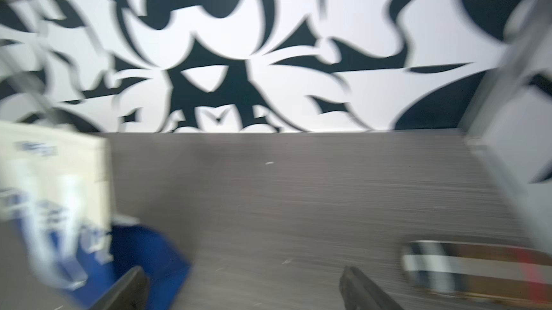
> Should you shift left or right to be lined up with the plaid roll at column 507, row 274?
right
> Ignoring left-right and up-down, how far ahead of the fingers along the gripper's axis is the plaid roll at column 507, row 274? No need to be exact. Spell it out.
ninety-seven millimetres
